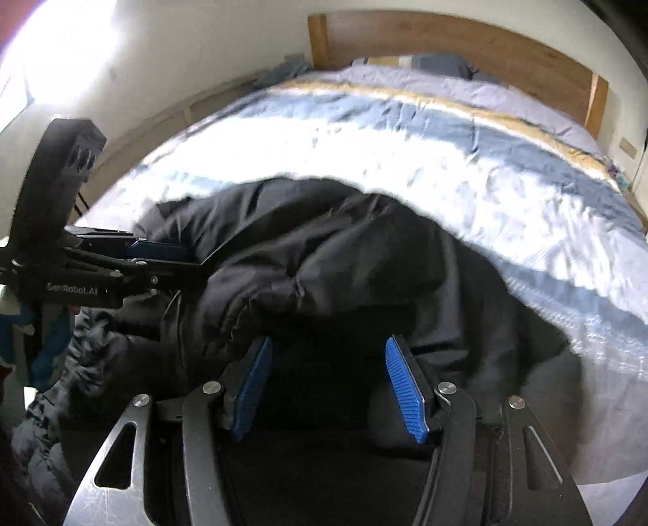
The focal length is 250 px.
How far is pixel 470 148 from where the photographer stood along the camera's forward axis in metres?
0.47

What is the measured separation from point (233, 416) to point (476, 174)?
510 millimetres

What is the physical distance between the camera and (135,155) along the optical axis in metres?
0.96

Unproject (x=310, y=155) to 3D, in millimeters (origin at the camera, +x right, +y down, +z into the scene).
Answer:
(-36, -255, 479)

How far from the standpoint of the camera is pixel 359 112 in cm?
64.4

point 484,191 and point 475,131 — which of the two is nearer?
point 484,191

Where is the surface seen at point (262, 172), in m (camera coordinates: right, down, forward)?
(-0.129, -0.208, 0.454)

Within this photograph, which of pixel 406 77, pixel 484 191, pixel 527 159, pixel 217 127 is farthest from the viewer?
pixel 406 77

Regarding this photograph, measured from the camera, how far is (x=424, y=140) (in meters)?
0.50

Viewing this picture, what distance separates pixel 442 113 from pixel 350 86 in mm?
507

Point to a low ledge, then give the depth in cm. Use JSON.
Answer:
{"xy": [162, 117], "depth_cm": 98.6}

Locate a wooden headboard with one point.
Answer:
[465,41]

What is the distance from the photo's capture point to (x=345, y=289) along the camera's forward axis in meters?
0.15

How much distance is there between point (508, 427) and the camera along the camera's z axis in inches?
1.97

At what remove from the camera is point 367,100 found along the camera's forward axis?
73.6 centimetres

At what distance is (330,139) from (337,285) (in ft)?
1.61

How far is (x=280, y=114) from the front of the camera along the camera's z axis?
2.289ft

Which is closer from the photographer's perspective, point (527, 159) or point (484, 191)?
point (484, 191)

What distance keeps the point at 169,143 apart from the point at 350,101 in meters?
0.69
